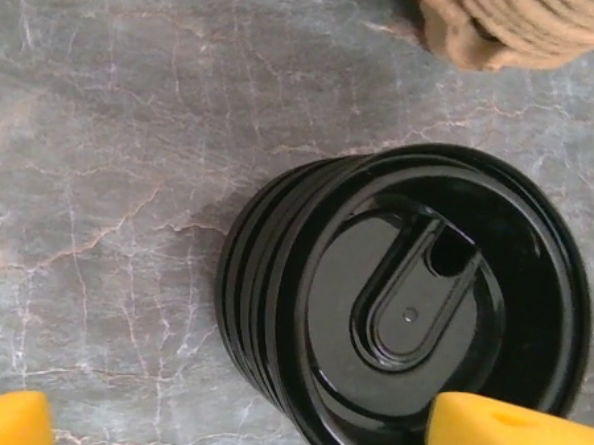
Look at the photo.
**Along the approach axis only, how far from the fingertips to the black lid?**
0.05 m

**How much lateral travel brings the tool tip in line with the black lid?**
right: 0.04 m

